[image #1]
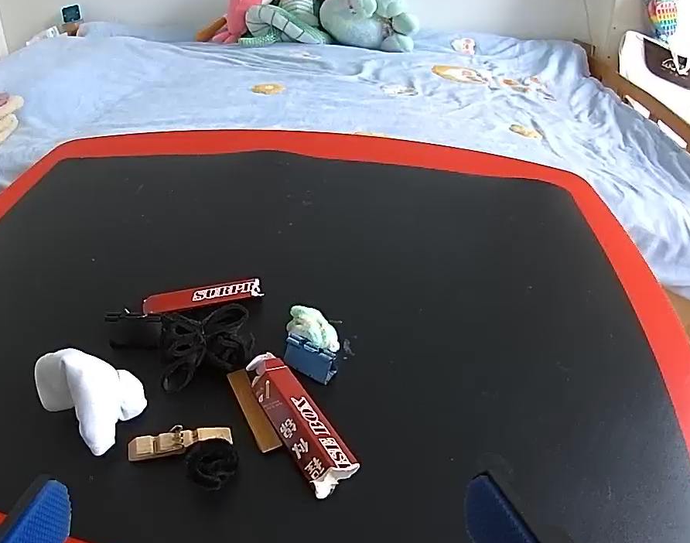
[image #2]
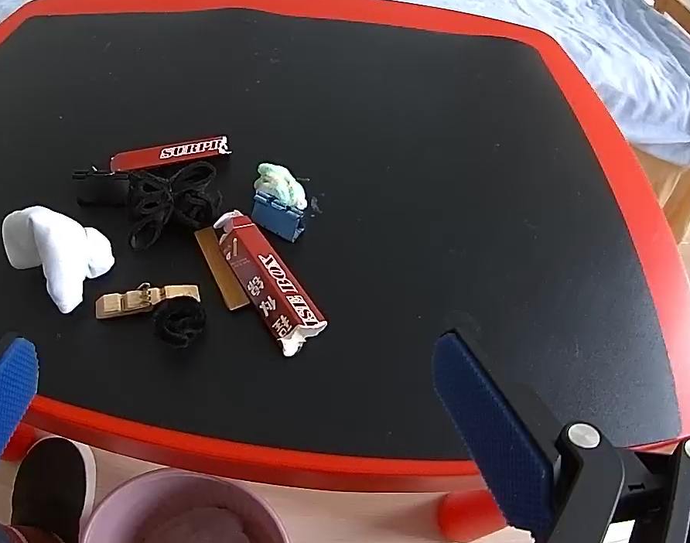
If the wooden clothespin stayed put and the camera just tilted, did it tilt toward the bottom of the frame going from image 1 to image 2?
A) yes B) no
A
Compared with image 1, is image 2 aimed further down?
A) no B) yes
B
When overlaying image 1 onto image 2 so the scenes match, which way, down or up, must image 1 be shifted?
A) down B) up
B
